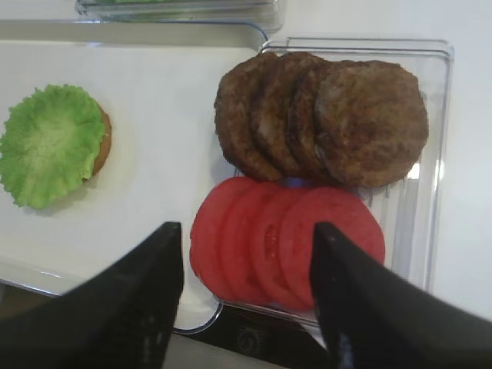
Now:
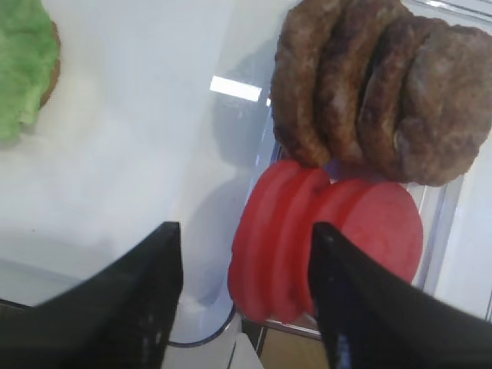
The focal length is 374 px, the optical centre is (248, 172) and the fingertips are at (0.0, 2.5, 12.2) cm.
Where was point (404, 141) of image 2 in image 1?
[322, 150]
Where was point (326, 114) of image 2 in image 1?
[258, 139]
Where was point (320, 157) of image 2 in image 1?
[269, 173]
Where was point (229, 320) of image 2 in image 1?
[218, 311]
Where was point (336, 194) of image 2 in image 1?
[280, 198]
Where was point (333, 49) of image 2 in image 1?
[256, 95]
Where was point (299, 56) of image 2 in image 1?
[226, 102]
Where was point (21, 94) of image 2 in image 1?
[84, 160]
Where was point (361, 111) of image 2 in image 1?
[287, 134]
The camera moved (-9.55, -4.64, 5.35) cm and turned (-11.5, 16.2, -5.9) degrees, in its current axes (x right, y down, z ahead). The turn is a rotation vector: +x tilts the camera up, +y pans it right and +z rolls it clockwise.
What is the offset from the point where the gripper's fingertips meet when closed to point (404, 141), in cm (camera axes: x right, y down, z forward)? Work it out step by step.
Same point in image 1: (322, 150)
Lens distortion: small
Corrected for the turn = (322, 150) rotated by (11.5, -16.2, 5.9) degrees = (222, 76)
Shift in x = 222 − 404 = -182 px
Pixels from centre = 222 − 248 = -26 px
Depth = (focal length × move right − pixels from centre × move ahead) / shift = (374 × (-9.55) − (-26) × 5.35) / (-182) = (-3571.7 − (-139.1)) / (-182) = -3432.6 / (-182) = 18.9 cm
Right of the camera = (x − centre x) × depth / focal length = (404 − 248) × 18.9 / 374 = 7.9 cm
Down from the camera = (y − centre y) × depth / focal length = (141 − 172) × 18.9 / 374 = -1.6 cm
From the fingertips = (right, down, depth) − fingertips = (7.9, -1.6, 18.9) − (0.0, 2.5, 12.2) = (7.9, -4.1, 6.7) cm
If I closed now, would that point be between the fingertips? no
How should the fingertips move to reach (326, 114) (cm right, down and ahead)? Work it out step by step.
Same point in image 1: (258, 139)
Lens distortion: small
Corrected for the turn = (258, 139) rotated by (11.5, -16.2, 5.9) degrees = (156, 54)
Shift in x = 156 − 326 = -170 px
Pixels from centre = 156 − 248 = -92 px
Depth = (focal length × move right − pixels from centre × move ahead) / shift = (374 × (-9.55) − (-92) × 5.35) / (-170) = (-3571.7 − (-492.2)) / (-170) = -3079.5 / (-170) = 18.1 cm
Right of the camera = (x − centre x) × depth / focal length = (326 − 248) × 18.1 / 374 = 3.8 cm
Down from the camera = (y − centre y) × depth / focal length = (114 − 172) × 18.1 / 374 = -2.8 cm
From the fingertips = (right, down, depth) − fingertips = (3.8, -2.8, 18.1) − (0.0, 2.5, 12.2) = (3.8, -5.3, 5.9) cm
If I closed now, would that point be between the fingertips? no
